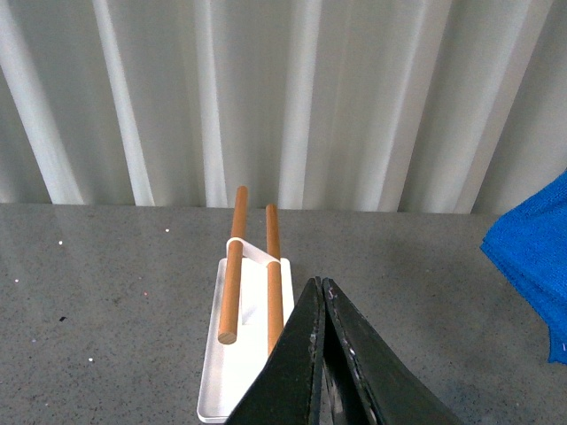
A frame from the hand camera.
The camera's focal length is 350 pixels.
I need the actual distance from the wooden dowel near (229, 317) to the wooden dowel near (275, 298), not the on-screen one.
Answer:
0.064 meters.
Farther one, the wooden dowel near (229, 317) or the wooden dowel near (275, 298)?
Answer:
The wooden dowel near (275, 298).
